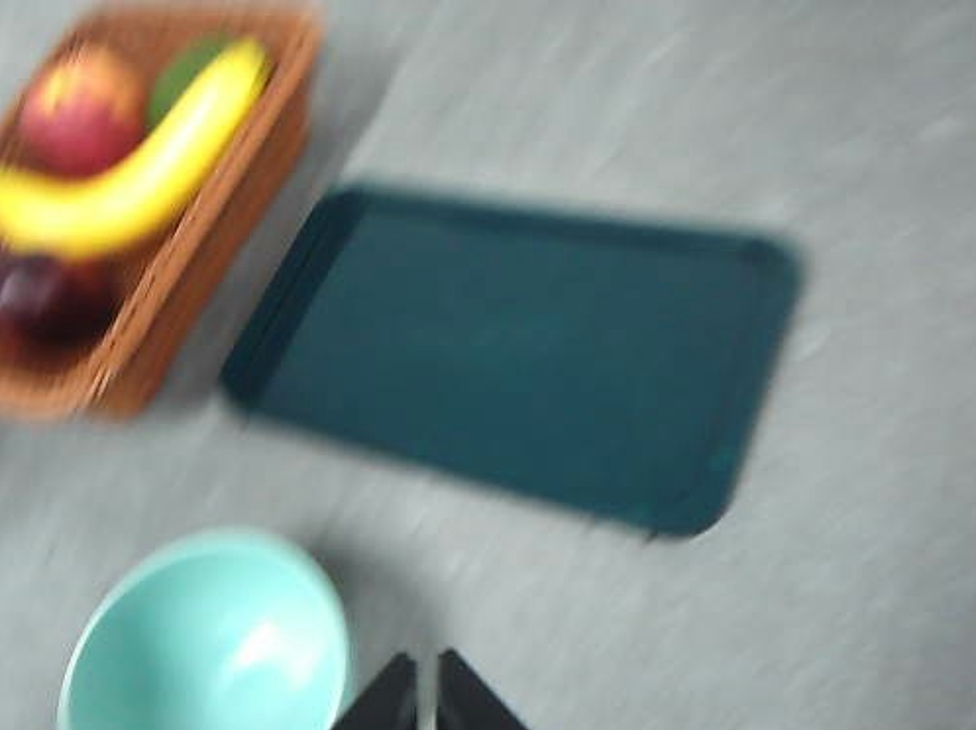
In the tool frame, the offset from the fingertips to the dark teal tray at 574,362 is 0.07 m right, 0.03 m down and 0.31 m forward.
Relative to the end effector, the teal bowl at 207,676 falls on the left.
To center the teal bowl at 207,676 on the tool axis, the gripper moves 0.10 m left and 0.16 m down.
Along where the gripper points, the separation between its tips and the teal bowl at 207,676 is 0.24 m.
